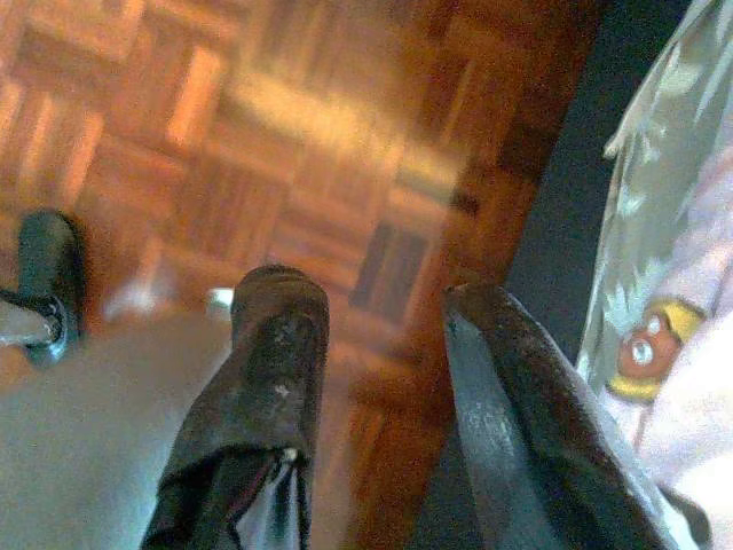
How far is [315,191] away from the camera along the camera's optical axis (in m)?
0.664

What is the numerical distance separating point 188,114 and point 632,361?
593 mm

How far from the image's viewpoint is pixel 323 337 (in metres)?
0.076

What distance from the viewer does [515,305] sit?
8.0 cm

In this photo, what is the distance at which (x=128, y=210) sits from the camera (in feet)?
2.059

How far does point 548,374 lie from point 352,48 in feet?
2.173

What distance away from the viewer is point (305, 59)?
0.633 metres

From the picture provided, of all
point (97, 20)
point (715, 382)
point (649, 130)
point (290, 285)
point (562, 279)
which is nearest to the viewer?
point (290, 285)

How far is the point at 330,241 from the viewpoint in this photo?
2.227 feet

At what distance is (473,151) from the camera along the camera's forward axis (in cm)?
68.9

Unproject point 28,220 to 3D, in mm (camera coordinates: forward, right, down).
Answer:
(612, -446, -66)

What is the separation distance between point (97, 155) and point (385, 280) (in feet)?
1.421

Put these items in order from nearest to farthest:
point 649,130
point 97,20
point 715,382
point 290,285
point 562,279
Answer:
1. point 290,285
2. point 715,382
3. point 649,130
4. point 562,279
5. point 97,20

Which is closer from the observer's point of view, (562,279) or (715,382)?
(715,382)

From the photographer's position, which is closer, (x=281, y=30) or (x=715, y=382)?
(x=715, y=382)

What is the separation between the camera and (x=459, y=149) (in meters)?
0.686

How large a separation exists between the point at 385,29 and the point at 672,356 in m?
0.553

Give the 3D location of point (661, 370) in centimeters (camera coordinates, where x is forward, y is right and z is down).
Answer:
(29.3, 19.3, 6.5)

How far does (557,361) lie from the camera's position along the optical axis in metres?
0.065

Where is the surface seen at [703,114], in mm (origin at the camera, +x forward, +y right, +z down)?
(352, 265, -121)

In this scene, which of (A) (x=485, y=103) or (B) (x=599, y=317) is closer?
(B) (x=599, y=317)

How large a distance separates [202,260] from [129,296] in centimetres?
11.0

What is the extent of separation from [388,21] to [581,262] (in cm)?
42.4
